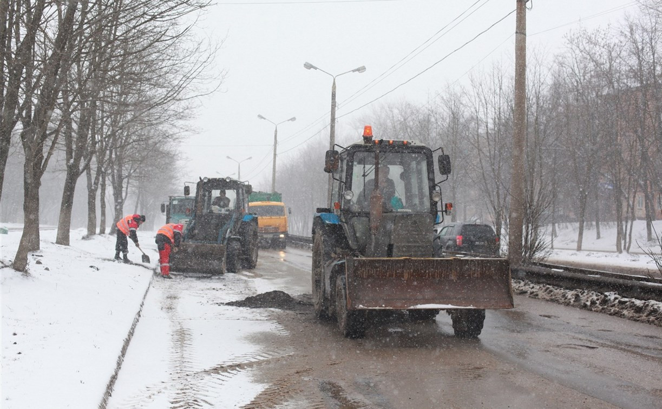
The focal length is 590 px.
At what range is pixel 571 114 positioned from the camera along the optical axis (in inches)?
1439

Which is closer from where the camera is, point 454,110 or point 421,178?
point 421,178

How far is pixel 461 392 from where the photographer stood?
516 cm

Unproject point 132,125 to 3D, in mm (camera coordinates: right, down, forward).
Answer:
(-6945, -2761, 20844)

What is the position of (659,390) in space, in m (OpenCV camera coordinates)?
(2.83, 1.61, 5.13)

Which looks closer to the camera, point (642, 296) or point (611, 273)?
point (642, 296)

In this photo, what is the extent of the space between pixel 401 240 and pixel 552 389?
9.46 feet

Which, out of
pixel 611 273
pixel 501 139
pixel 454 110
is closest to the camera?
pixel 611 273

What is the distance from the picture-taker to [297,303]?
10758 mm

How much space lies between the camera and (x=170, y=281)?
14.1 metres

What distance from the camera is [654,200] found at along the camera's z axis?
37.2m

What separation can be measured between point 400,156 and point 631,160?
28.6 meters

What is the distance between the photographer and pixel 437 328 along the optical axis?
27.7ft

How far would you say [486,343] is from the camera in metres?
7.32

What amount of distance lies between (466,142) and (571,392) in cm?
3800

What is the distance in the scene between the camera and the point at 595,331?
8117mm

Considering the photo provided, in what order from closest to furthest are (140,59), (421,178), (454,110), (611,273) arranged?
(421,178) → (140,59) → (611,273) → (454,110)

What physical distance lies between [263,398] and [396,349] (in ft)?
7.81

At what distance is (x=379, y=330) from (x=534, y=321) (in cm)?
255

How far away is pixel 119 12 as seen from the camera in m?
8.17

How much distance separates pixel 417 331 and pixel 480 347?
1.23 meters

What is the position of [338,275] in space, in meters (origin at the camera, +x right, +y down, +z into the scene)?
(0.10, 0.94, 7.83)

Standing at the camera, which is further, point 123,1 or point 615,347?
point 123,1
